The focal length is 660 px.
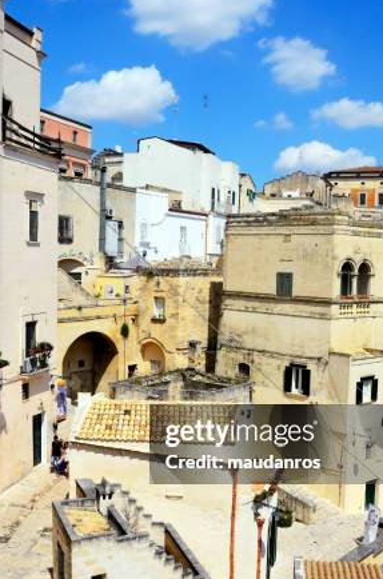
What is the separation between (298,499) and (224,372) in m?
8.57

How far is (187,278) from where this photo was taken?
36280mm

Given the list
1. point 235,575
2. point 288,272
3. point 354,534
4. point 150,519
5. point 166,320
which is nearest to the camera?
point 150,519

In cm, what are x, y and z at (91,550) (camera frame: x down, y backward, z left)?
(527, -1330, 202)

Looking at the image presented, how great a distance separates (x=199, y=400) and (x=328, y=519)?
809cm

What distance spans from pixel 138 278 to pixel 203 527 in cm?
2046

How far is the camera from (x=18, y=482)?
24.4 metres

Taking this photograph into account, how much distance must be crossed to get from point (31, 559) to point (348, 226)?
18.0m

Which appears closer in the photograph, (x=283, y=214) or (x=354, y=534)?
(x=354, y=534)

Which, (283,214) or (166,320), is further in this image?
(166,320)

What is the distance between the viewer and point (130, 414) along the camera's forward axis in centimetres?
2020

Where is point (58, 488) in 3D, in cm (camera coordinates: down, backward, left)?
(733, -2430, 490)

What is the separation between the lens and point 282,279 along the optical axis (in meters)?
29.9

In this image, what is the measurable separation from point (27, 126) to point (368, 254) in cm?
1518

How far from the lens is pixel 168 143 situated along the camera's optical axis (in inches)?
2074

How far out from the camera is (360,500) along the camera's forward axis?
28387 millimetres

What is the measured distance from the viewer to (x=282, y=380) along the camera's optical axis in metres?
29.8

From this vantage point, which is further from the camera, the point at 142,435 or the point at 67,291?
the point at 67,291

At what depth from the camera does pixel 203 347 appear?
36547 mm

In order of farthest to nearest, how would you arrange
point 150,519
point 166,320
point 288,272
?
point 166,320, point 288,272, point 150,519

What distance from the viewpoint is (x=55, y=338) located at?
2716 cm

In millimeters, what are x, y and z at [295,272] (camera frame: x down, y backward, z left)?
(-738, -29297, -4628)

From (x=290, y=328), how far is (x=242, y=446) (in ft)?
34.9
